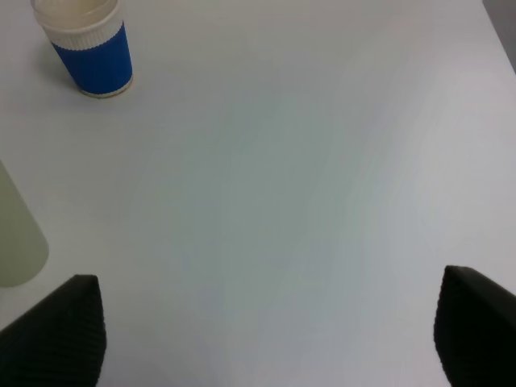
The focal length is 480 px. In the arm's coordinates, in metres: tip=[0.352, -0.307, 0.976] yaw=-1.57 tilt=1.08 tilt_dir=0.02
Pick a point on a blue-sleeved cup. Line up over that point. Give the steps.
Blue-sleeved cup: pixel (85, 30)
Going straight down, the gripper lands: below the image
Gap right in the image ≈ -0.151 m
Gap up in the image ≈ 0.317 m
Image right, in the arm's axes = (cos(yaw), sin(yaw)) = (cos(-1.57), sin(-1.57)) = (0.001, -1.000)
Image up, in the arm's axes = (-sin(yaw), cos(yaw)) = (1.000, 0.001)
Move = gap right × image right + gap up × image up = -0.151 × (0.001, -1.000) + 0.317 × (1.000, 0.001) = (0.317, 0.151) m
New position = tip + move = (0.352, -0.307) + (0.317, 0.151) = (0.669, -0.156) m
Distance to move = √(0.317² + 0.151²) = 0.351 m
Already lined up (within 0.02 m)? 0.351 ≥ 0.02, so no
